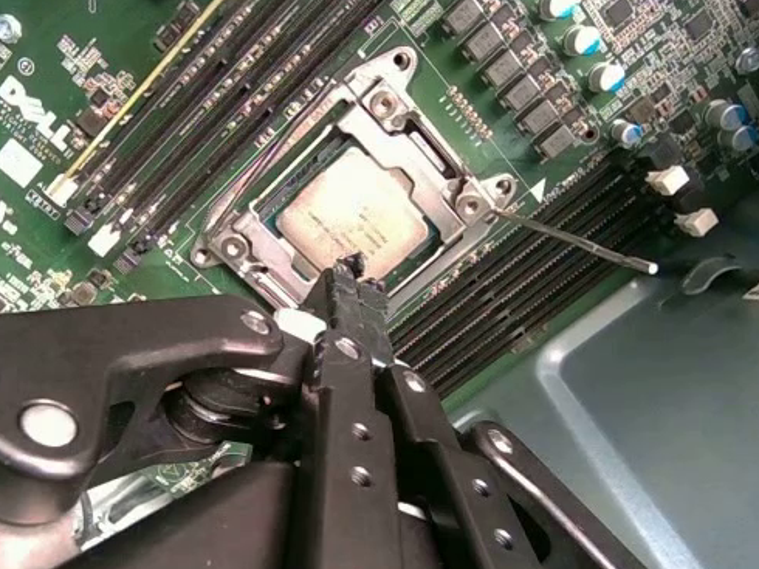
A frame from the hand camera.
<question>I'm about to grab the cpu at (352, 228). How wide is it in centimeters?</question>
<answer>4.3</answer>
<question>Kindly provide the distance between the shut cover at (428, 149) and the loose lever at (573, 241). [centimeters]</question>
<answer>6.6</answer>
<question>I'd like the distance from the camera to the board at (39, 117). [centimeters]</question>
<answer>20.1</answer>
